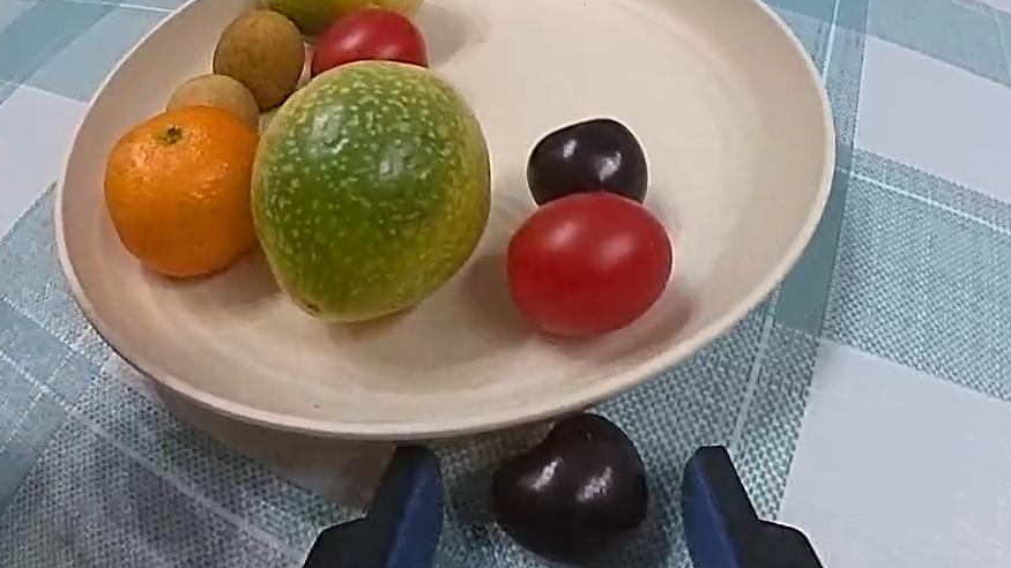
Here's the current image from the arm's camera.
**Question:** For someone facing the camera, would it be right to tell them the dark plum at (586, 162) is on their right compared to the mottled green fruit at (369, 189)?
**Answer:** No

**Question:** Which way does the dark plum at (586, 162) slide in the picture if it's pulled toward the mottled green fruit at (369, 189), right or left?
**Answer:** Left

